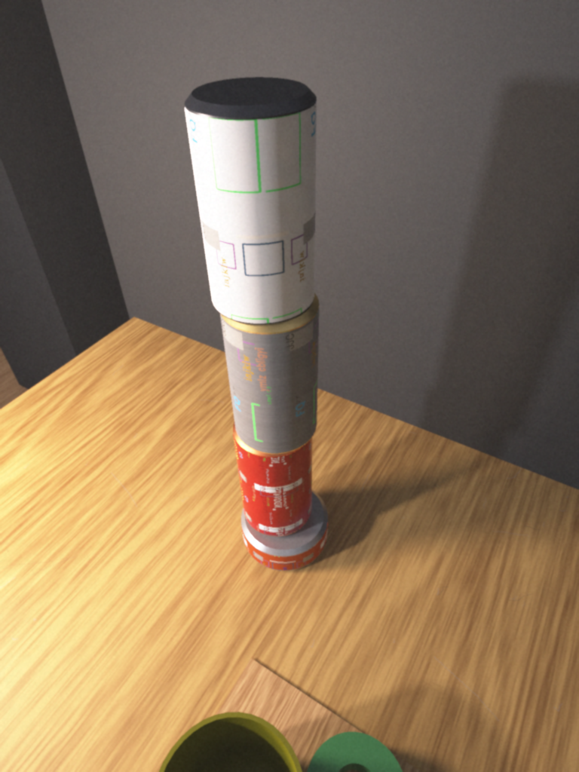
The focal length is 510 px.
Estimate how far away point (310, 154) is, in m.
0.260
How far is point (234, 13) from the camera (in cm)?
45.2
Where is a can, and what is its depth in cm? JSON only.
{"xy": [256, 194], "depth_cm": 25.6}
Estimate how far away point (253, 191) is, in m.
0.255
